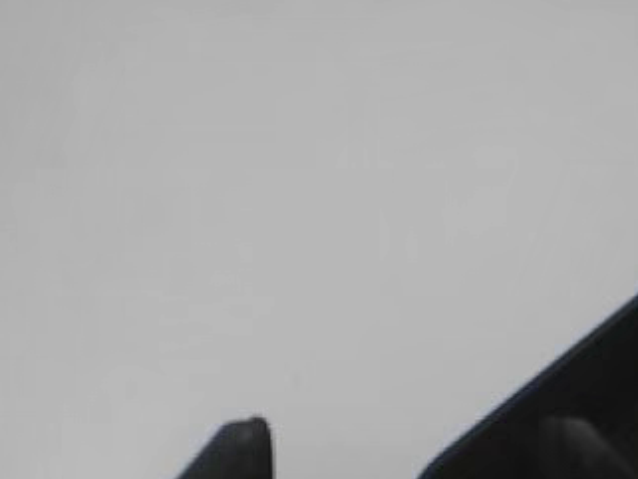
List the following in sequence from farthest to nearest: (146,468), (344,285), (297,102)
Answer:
(297,102), (344,285), (146,468)

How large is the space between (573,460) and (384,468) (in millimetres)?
241

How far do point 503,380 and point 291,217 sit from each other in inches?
4.17

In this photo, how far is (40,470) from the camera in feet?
1.134

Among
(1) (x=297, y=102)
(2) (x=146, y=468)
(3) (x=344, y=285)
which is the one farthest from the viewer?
(1) (x=297, y=102)

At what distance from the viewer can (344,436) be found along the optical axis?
34.4 centimetres

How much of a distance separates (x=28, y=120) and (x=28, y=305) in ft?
0.292

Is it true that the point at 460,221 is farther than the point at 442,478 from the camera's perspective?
Yes

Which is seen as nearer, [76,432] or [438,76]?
[76,432]

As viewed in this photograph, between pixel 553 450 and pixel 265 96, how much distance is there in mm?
331

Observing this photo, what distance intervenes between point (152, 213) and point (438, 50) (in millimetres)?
144

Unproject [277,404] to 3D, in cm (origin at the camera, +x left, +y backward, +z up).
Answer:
(1.5, -35.1, -5.9)

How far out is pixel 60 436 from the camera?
35.1cm

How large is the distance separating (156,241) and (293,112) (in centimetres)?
8.1

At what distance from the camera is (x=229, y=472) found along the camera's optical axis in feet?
0.334

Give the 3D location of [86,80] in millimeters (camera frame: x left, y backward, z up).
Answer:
(101, -433, 69)

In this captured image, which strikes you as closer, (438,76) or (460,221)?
(460,221)

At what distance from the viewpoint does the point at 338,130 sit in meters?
0.411

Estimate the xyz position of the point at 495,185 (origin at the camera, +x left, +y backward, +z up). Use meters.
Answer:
(-0.072, -0.392, 0.022)

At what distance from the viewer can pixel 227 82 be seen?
42.8 cm

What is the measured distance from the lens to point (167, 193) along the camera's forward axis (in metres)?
0.400

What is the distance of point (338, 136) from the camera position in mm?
410

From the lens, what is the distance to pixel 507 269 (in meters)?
0.372
